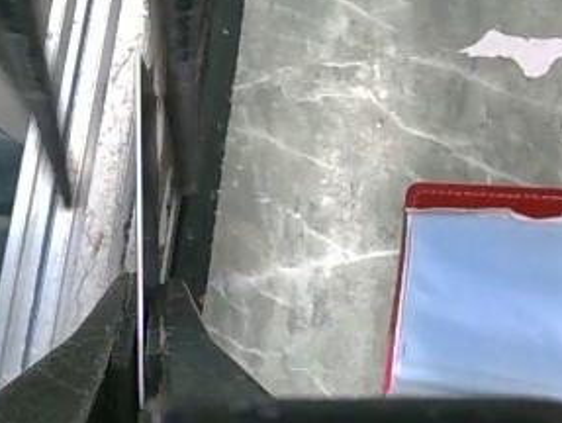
Operator: How far apart are point (114, 130) and point (237, 188) in real space, point to point?
Robot: ~80 mm
Operator: Quick one: depth of point (126, 312)?
Robot: Around 123 mm.
Operator: the camera and point (124, 143) less than 200 mm apart?
Robot: No.
Operator: Given point (484, 187) and point (114, 130), return the one farther from the camera.
Robot: point (114, 130)
Operator: Let me know the depth of point (120, 79).
Robot: That's 386 mm.
Operator: What depth would a depth sensor at the camera report for point (237, 188)?
Robot: Around 343 mm.
Operator: What is the depth value of point (431, 40)?
Robot: It's 321 mm away.
Operator: Find the distance between point (120, 79) and point (431, 40).
Robot: About 157 mm, straight-line.
